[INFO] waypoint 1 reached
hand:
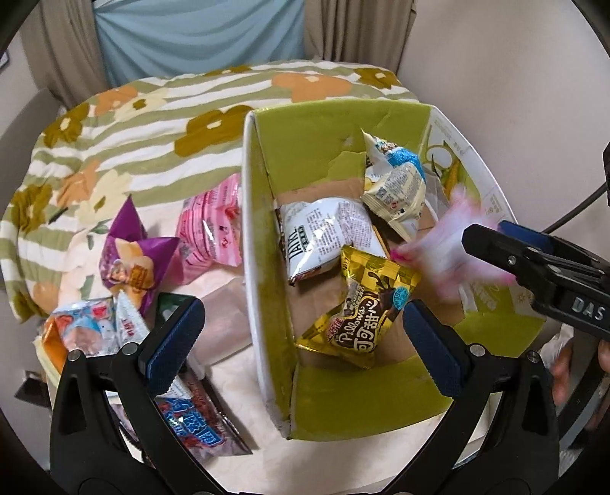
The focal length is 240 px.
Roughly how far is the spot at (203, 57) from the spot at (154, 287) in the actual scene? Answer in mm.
1420
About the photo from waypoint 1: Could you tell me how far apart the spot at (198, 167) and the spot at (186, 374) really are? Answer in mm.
538
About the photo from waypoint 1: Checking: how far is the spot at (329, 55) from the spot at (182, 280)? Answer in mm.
1327
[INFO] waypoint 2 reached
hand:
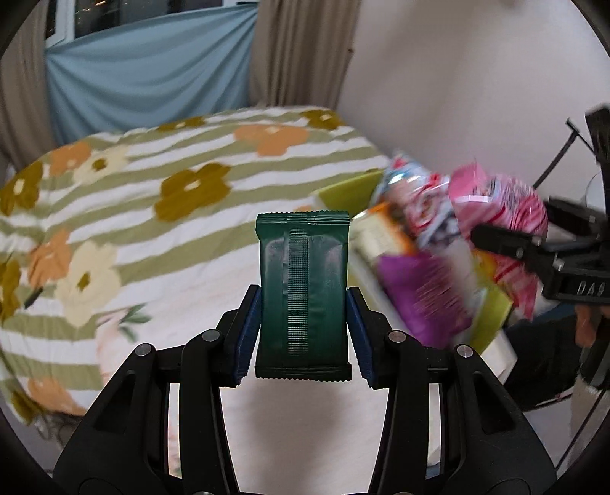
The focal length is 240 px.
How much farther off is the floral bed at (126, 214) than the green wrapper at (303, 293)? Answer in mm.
482
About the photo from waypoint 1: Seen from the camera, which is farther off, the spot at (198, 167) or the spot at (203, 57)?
spot at (203, 57)
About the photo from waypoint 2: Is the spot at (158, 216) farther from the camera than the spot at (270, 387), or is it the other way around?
spot at (158, 216)
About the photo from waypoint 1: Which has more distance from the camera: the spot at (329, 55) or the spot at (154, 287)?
spot at (329, 55)
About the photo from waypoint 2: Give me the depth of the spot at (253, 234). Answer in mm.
623
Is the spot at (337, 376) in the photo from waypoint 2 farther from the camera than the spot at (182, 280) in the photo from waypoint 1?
No.
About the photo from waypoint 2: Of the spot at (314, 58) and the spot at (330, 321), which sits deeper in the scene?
spot at (314, 58)
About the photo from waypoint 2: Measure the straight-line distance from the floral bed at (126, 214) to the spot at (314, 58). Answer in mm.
1296
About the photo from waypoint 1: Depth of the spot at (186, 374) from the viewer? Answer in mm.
188
